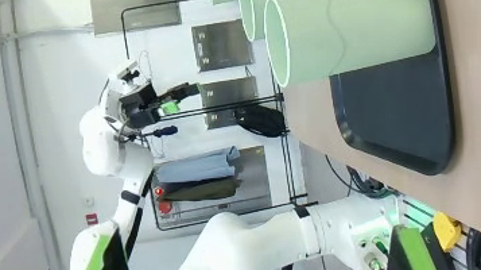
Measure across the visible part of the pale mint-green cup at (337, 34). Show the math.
Real size ≈ 16.8 cm
Endpoints: (266, 43), (432, 23)
Apparent size = √((432 − 266)² + (43 − 23)²) = 167 px
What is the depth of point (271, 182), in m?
4.44
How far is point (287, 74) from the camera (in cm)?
43.4
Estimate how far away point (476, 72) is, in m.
0.41
